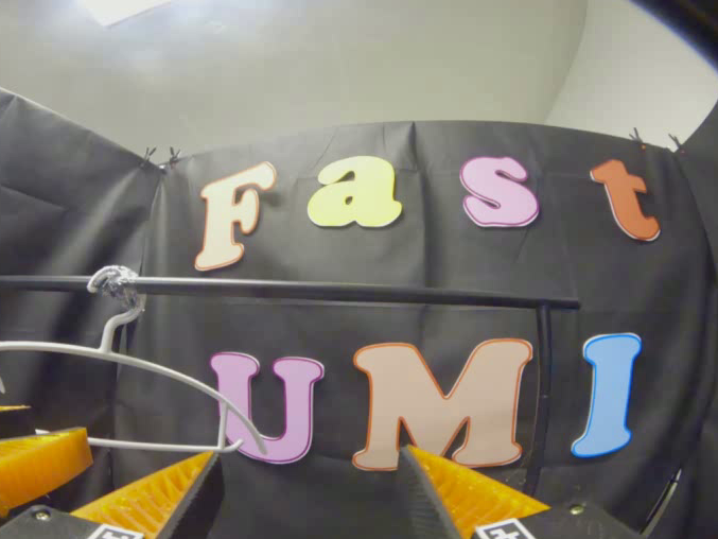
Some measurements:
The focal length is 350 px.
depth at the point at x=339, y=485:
0.557 m
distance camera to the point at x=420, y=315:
0.669 m
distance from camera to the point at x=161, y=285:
0.273 m
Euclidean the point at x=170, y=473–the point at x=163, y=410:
0.792 m
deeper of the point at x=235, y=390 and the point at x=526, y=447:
the point at x=235, y=390
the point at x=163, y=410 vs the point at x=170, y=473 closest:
the point at x=170, y=473
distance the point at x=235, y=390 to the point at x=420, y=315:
0.458 m
